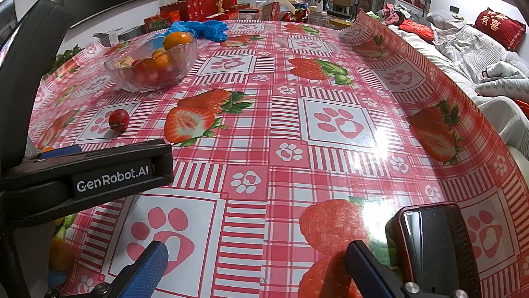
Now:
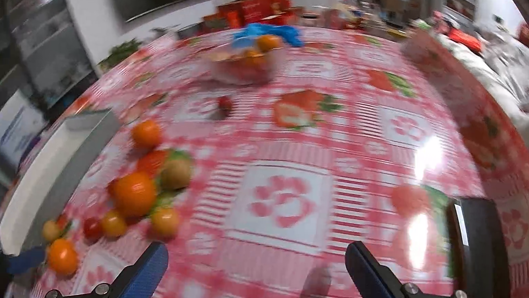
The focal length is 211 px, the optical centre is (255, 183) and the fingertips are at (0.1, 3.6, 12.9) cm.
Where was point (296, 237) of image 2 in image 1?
[174, 287]
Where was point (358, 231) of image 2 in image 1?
[251, 275]
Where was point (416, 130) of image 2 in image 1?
[350, 125]
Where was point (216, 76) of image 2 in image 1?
[122, 85]
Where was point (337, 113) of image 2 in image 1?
[245, 113]
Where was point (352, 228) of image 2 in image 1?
[243, 271]
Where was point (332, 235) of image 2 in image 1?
[218, 282]
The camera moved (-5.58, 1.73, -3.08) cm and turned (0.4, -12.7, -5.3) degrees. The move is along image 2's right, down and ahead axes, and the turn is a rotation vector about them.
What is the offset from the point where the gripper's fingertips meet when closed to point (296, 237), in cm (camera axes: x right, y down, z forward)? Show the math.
In image 1: (174, 287)
Lens distortion: too large to triangulate
Depth ≈ 13.9 cm
Right of the camera ≈ 2.8 cm
Down from the camera ≈ 3.7 cm
Offset = (right, down, depth) − fingertips = (2.8, 3.7, 13.9) − (0.1, 3.6, 12.9) = (2.7, 0.1, 1.0) cm
If I closed now, would that point be between the fingertips? maybe
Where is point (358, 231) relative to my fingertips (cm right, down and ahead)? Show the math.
In image 1: (251, 275)
Lens distortion: too large to triangulate
Depth ≈ 13.5 cm
Right of the camera ≈ 7.3 cm
Down from the camera ≈ 3.4 cm
Offset = (right, down, depth) − fingertips = (7.3, 3.4, 13.5) − (0.1, 3.6, 12.9) = (7.2, -0.2, 0.6) cm
If I closed now, would that point be between the fingertips? no
